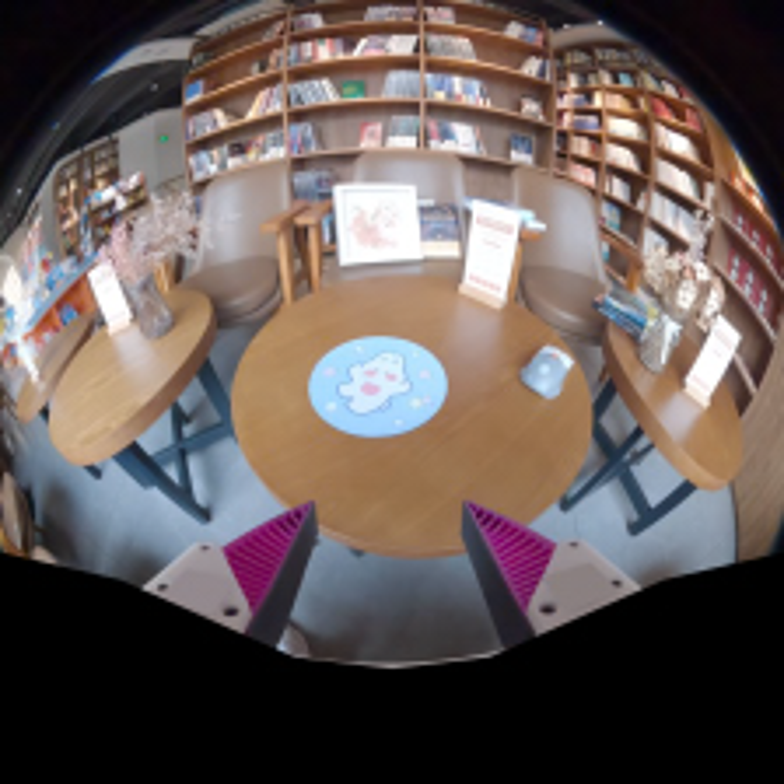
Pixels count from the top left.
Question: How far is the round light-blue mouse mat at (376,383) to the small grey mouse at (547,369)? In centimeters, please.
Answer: Roughly 26.3 centimeters

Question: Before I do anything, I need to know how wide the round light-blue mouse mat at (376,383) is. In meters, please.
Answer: Roughly 0.201 meters

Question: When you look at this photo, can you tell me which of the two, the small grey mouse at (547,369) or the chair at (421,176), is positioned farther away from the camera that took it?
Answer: The chair

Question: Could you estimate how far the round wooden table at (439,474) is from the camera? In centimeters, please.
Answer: Roughly 34.9 centimeters

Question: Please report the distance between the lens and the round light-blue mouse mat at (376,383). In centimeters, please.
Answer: Roughly 44.8 centimeters

